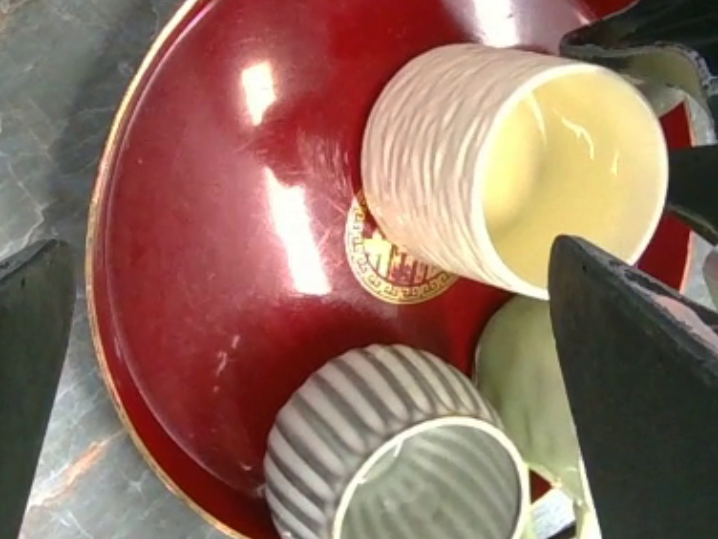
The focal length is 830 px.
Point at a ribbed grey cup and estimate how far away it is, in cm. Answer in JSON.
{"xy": [396, 476], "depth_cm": 36.1}
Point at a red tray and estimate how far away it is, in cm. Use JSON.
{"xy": [251, 280], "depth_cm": 35.5}
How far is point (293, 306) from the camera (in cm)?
36.4
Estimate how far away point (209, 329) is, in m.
0.350
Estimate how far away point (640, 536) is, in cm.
10.6
